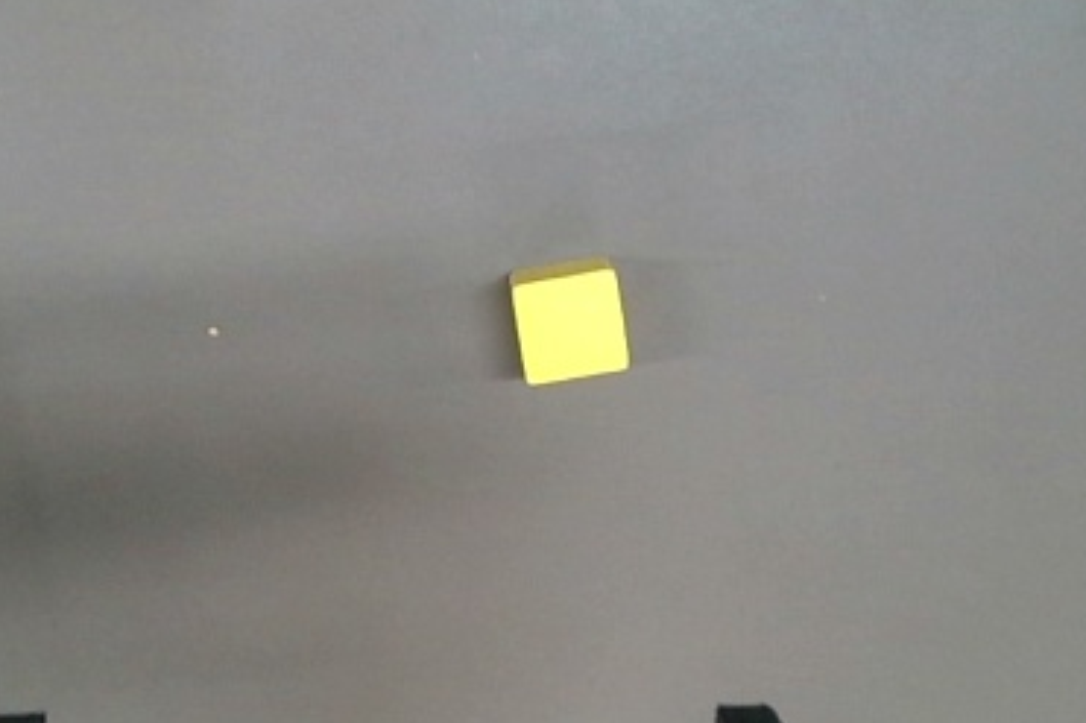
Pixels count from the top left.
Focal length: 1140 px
- width of the block in scene: 5.3 centimetres
